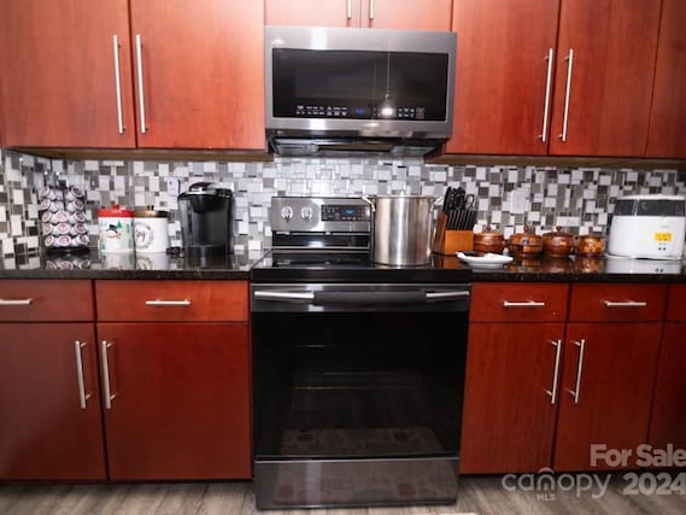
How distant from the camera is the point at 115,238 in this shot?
1.43 m

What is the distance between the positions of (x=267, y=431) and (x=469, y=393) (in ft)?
2.39

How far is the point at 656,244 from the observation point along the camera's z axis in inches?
62.2

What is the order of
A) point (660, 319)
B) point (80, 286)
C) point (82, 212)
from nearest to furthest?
1. point (80, 286)
2. point (660, 319)
3. point (82, 212)

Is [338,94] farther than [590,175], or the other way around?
[590,175]

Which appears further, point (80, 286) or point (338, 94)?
point (338, 94)

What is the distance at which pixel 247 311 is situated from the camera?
1150 millimetres

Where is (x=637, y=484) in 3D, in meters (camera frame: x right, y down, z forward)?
(1.16, 0.90, 1.44)

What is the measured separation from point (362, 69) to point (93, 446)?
1647mm

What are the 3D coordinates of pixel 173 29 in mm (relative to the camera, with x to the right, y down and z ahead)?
(-629, -840, 1264)

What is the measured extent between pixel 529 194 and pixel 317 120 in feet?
3.84

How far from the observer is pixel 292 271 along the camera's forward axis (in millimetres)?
1111

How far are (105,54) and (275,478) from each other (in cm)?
165

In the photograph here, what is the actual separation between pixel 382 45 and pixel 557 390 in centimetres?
140

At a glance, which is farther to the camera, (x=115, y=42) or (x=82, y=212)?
(x=82, y=212)

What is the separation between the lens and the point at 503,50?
137 cm

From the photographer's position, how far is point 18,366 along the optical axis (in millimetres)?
1122

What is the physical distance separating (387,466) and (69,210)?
1.70m

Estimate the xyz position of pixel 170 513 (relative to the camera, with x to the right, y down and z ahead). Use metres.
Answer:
(-0.61, 0.90, 1.20)

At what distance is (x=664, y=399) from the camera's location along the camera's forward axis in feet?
4.42

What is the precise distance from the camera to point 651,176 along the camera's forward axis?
185cm

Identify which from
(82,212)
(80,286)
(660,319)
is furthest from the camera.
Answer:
(82,212)

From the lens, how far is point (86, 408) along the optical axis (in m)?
1.15
